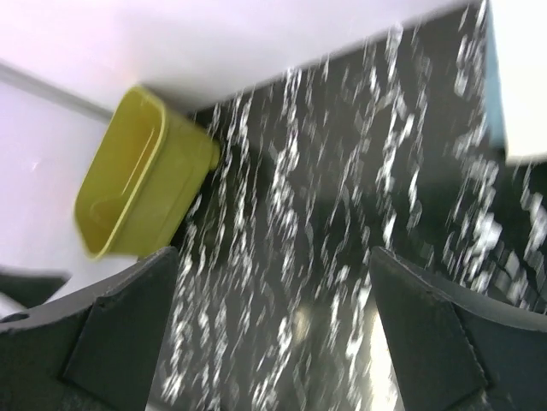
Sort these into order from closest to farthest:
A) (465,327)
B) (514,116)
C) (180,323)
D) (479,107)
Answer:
(465,327)
(514,116)
(479,107)
(180,323)

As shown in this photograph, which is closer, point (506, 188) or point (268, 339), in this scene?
point (506, 188)

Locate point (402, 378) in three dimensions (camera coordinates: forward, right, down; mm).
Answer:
(113, 43, 58)

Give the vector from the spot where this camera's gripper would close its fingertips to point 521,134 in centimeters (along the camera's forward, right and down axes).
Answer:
(21.2, 26.9, -10.1)

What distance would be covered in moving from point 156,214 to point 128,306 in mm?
685

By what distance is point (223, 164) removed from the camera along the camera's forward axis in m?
0.783

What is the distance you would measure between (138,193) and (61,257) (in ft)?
1.106

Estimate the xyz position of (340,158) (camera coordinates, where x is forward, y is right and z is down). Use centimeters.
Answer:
(58.1, 11.0, -8.7)

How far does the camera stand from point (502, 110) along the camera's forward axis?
384 mm

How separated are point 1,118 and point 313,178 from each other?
2.377 ft

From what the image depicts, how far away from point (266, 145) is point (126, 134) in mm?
408

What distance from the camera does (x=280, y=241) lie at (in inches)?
24.61

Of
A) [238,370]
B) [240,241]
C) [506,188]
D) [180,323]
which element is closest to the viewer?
[506,188]

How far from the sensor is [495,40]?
400mm

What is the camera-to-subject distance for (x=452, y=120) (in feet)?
1.554

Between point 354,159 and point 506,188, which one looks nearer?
point 506,188

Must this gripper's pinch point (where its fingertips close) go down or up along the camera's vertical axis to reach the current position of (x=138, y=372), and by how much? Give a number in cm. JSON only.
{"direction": "down", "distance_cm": 3.3}

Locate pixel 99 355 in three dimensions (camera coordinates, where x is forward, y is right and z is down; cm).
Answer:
(8.4, -4.5, 3.7)

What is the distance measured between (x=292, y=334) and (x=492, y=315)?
1.728 feet

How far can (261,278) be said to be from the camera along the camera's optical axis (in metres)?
0.634

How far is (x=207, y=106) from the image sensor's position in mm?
877

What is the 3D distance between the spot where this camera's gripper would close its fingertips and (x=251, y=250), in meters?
0.523

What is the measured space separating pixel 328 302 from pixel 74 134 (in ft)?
2.558

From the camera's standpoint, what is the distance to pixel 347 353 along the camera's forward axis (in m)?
0.498

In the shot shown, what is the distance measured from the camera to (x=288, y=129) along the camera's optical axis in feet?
2.212

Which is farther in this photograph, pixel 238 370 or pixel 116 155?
pixel 116 155

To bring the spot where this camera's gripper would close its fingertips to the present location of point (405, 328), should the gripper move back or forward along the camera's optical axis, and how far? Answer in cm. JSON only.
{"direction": "back", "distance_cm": 3.9}
